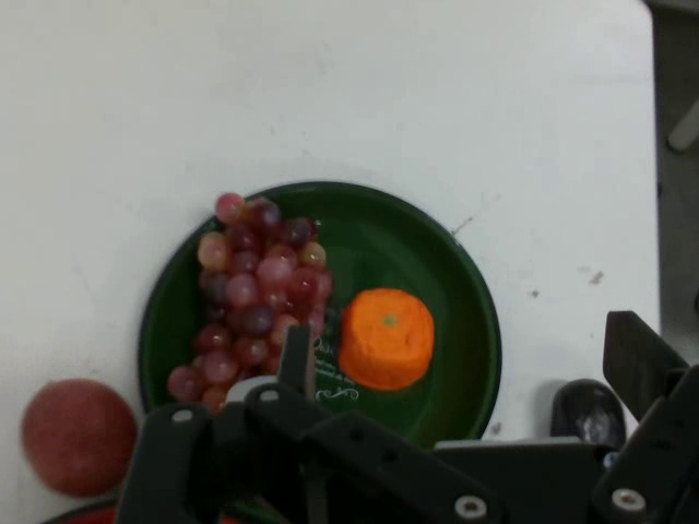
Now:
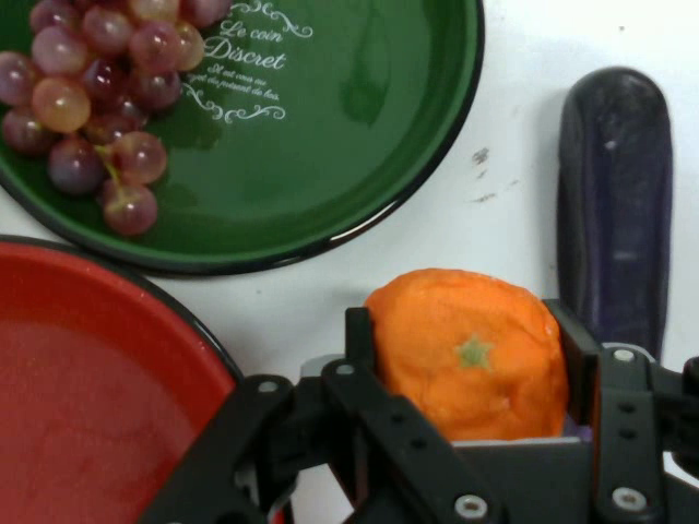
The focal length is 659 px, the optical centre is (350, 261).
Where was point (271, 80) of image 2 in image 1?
[348, 368]
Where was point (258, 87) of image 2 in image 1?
[340, 373]
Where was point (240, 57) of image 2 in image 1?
[328, 350]
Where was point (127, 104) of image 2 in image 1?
hidden
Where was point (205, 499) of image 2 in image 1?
on the gripper
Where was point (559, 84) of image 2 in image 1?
[549, 375]
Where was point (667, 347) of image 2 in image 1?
out of view
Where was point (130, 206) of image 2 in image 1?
hidden
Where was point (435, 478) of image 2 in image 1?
on the gripper
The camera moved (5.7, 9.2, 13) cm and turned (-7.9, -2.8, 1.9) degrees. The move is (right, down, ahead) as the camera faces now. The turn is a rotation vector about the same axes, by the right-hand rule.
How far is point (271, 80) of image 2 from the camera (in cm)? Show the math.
Match in image 1: (348, 368)
Lens distortion: small
Corrected for the turn = (348, 368) rotated by (7.9, 2.8, -1.9) degrees = (382, 276)
Parallax in y = 276 − 80 = 196 px
Pixels from centre = 276 − 261 = 15 px
Depth = (focal length × move down − pixels from centre × move ahead) ÷ parallax = (659 × 9.2 − 15 × 13) ÷ 196 = (6062.8 − 195) ÷ 196 = 5867.8 ÷ 196 = 29.9 cm
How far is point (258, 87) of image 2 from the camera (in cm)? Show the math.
Match in image 1: (340, 373)
Lens distortion: small
Corrected for the turn = (340, 373) rotated by (7.9, 2.8, -1.9) degrees = (374, 281)
Parallax in y = 281 − 87 = 194 px
Pixels from centre = 281 − 261 = 20 px
Depth = (focal length × move down − pixels from centre × move ahead) ÷ parallax = (659 × 9.2 − 20 × 13) ÷ 194 = (6062.8 − 260) ÷ 194 = 5802.8 ÷ 194 = 29.9 cm
